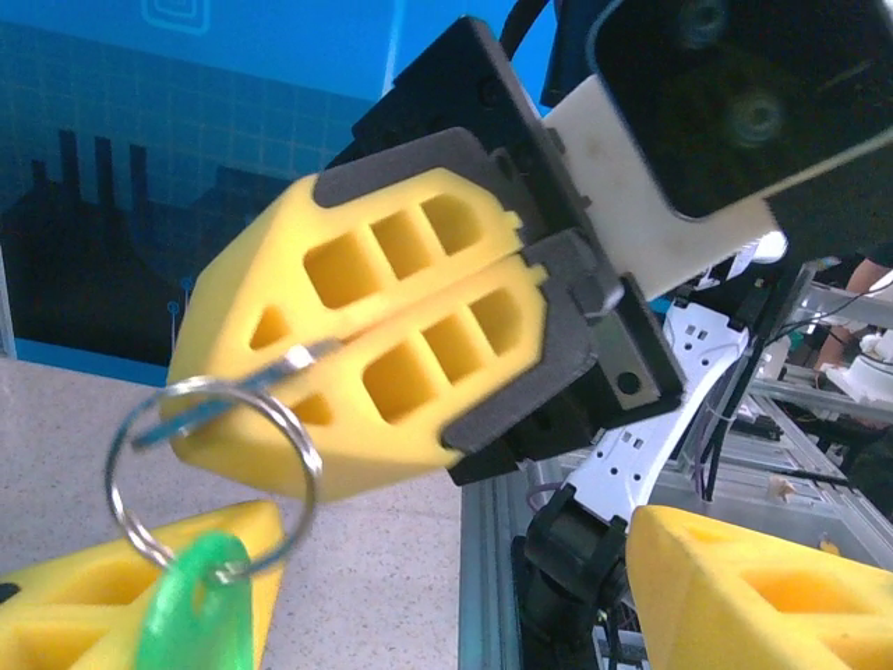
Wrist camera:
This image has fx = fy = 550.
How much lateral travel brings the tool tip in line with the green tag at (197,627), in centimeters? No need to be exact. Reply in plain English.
3 centimetres to the left to line up with the green tag at (197,627).
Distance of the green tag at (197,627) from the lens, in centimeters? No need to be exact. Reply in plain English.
Looks like 7 centimetres.
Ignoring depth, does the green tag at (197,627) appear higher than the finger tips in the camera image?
No.
